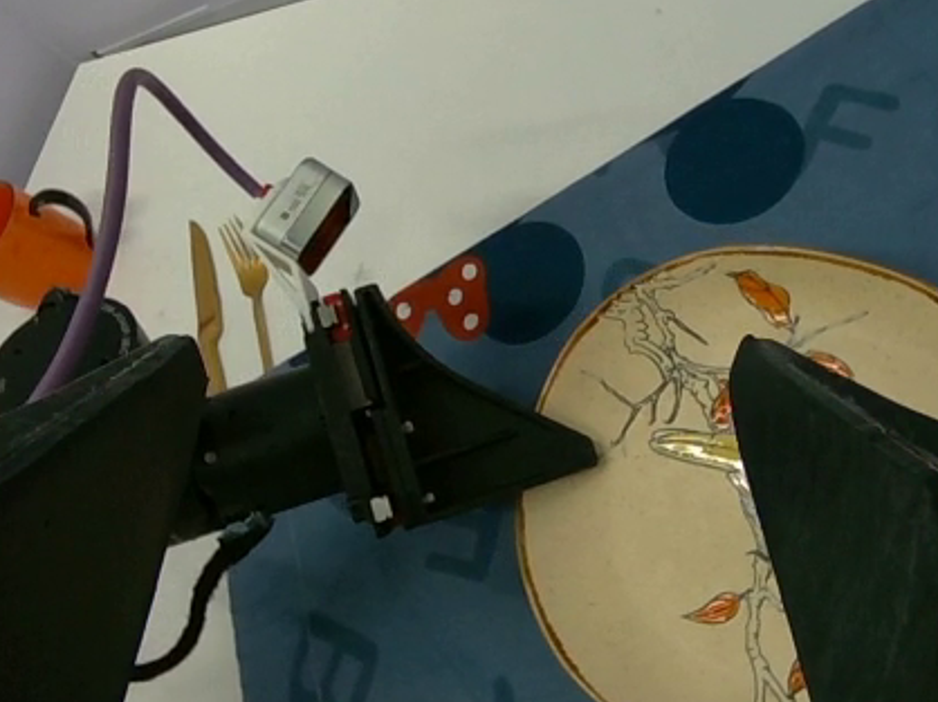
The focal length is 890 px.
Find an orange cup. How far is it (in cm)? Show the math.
Location: (16, 250)
Edges: (3, 297), (38, 192)
Size in pixels = √((38 - 3)² + (297 - 192)²) = 111 px
Actual size ≈ 8.9 cm
Depth = focal length × actual size / size in pixels = 890 × 8.9 / 111 = 71.4 cm
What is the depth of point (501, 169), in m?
0.533
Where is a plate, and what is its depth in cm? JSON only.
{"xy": [645, 568], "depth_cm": 35.5}
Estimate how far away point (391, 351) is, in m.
0.365
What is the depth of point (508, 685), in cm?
38.9
